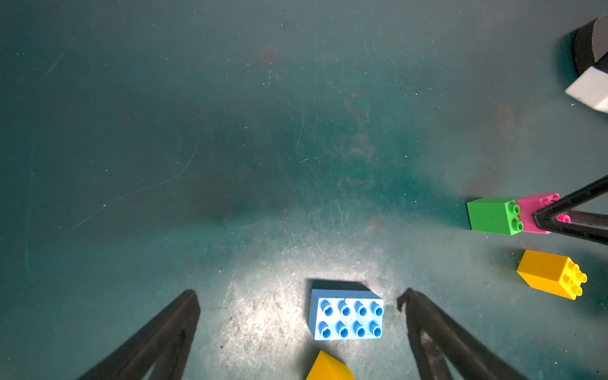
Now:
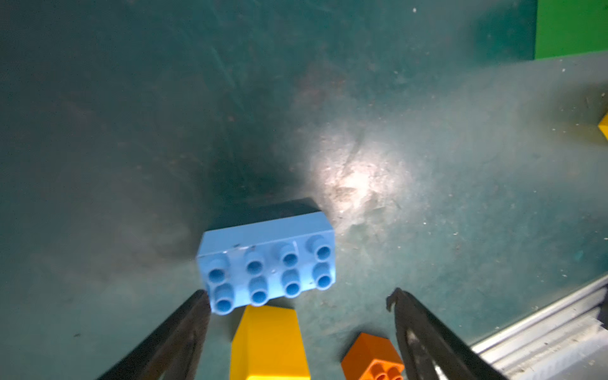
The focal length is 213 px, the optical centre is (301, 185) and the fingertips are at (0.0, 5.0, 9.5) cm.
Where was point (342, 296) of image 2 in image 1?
[377, 363]
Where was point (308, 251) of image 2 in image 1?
[371, 309]
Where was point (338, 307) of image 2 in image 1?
[374, 374]
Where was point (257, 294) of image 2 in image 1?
[343, 331]
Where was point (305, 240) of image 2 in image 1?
[369, 302]
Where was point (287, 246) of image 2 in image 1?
[360, 303]
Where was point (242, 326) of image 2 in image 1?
[318, 363]
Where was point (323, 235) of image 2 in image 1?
[378, 301]
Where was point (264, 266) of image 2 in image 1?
[350, 312]
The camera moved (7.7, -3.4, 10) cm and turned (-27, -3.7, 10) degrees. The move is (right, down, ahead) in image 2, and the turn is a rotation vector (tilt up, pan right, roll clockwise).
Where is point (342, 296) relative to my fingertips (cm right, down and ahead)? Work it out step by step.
Same point in image 1: (377, 363)
Lens distortion: small
Without the rotation = (377, 363) rotated by (27, 3.7, -10) degrees = (392, 223)
Disparity in y = 223 − 296 = -73 px
Pixels from centre = 223 − 185 = 38 px
Depth = (focal length × move down − pixels from centre × move ahead) ÷ disparity = (213 × (-3.4) − 38 × 10) ÷ (-73) = (-724.2 − 380) ÷ (-73) = -1104.2 ÷ (-73) = 15.1 cm
Right of the camera ≈ 3.0 cm
Down from the camera ≈ 7.4 cm
Offset = (right, down, depth) − fingertips = (3.0, 7.4, 15.1) − (0.0, 5.0, 9.5) = (3.0, 2.4, 5.6) cm
Would closing now pinch that exact spot? no
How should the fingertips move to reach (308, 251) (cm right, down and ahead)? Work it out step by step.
Same point in image 1: (371, 309)
Lens distortion: small
Without the rotation = (371, 309) rotated by (27, 3.7, -10) degrees = (387, 186)
Disparity in x = 387 − 308 = 79 px
Pixels from centre = 387 − 301 = 86 px
Depth = (focal length × move right − pixels from centre × move ahead) ÷ disparity = (213 × 7.7 − 86 × 10) ÷ 79 = (1640.1 − 860) ÷ 79 = 780.1 ÷ 79 = 9.9 cm
Right of the camera ≈ 0.3 cm
Down from the camera ≈ 2.9 cm
Offset = (right, down, depth) − fingertips = (0.3, 2.9, 9.9) − (0.0, 5.0, 9.5) = (0.3, -2.1, 0.4) cm
Would closing now pinch that exact spot? maybe
